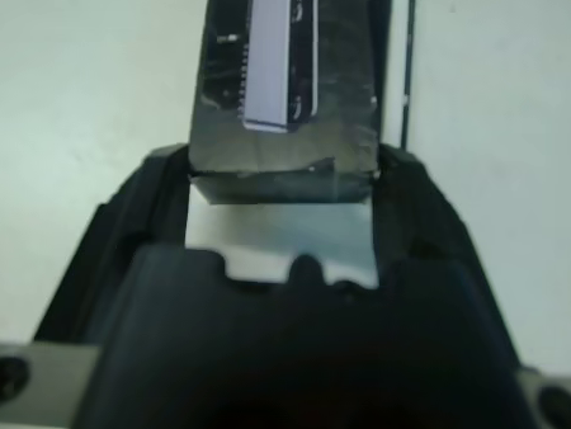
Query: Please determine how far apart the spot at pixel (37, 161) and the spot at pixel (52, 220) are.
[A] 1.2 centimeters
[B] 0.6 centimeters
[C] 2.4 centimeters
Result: C
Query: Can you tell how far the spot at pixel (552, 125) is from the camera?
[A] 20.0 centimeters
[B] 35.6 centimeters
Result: A
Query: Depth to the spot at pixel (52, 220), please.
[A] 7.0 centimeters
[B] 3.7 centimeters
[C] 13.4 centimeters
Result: C
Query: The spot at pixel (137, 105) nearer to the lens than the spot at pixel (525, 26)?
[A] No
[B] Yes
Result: B
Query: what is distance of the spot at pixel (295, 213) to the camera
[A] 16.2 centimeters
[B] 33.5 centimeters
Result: A
